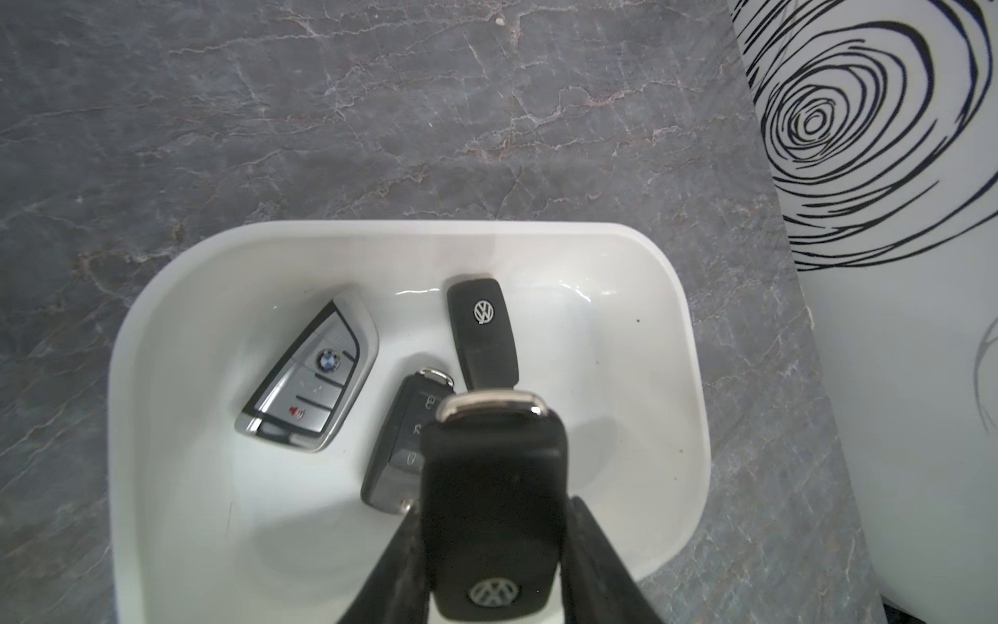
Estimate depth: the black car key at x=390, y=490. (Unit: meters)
0.171 m
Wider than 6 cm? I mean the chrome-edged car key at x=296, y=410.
no
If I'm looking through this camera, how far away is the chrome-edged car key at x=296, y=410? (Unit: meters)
0.163 m
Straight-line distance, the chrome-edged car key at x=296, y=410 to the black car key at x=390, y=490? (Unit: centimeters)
5.7 cm
